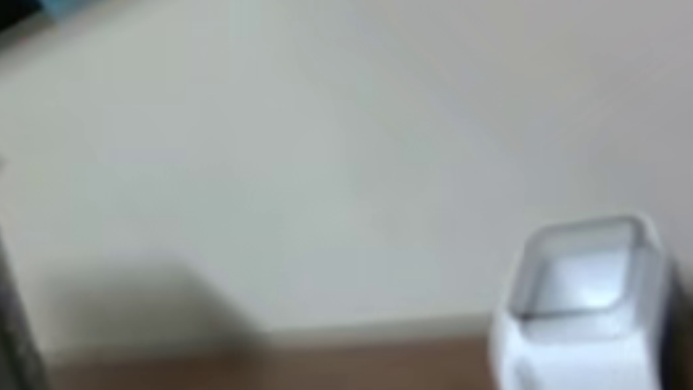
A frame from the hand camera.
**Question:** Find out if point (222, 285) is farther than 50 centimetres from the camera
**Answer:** yes

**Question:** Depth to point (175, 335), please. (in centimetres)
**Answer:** about 91.3 centimetres

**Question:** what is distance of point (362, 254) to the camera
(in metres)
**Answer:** about 0.753 metres

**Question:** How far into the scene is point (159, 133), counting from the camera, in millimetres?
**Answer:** about 815 millimetres

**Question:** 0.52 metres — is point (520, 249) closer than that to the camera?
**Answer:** no

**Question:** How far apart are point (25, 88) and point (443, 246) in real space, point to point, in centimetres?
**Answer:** about 47.8 centimetres

